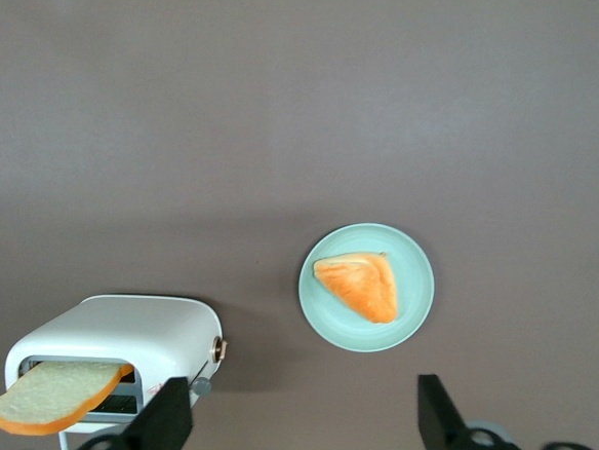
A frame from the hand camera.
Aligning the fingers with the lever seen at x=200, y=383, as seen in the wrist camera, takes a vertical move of 179 millimetres down.
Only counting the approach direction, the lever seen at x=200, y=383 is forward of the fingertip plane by 330 millimetres.
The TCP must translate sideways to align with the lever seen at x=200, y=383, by 162 millimetres to the left.
